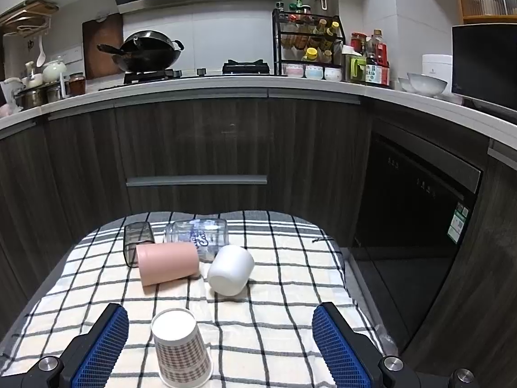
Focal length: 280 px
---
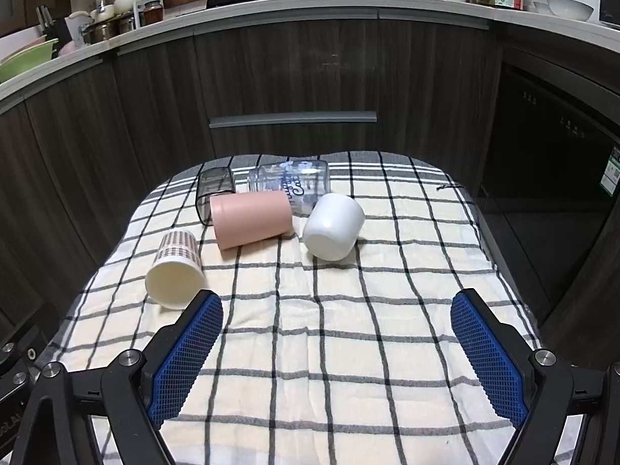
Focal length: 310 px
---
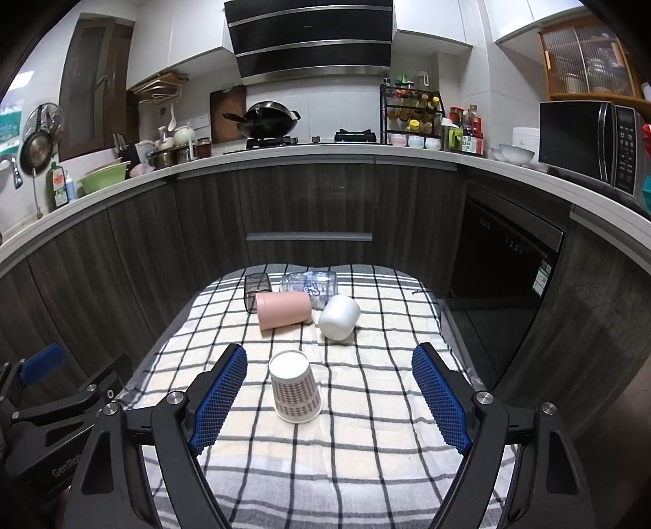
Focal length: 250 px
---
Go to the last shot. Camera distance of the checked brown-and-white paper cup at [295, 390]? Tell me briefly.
The range from the camera to the checked brown-and-white paper cup at [295, 390] is 28.4 centimetres.
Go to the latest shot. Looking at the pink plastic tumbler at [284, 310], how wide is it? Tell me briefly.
The breadth of the pink plastic tumbler at [284, 310] is about 6.9 centimetres.
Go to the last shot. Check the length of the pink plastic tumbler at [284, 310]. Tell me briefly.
At its longest, the pink plastic tumbler at [284, 310] measures roughly 10.7 centimetres.
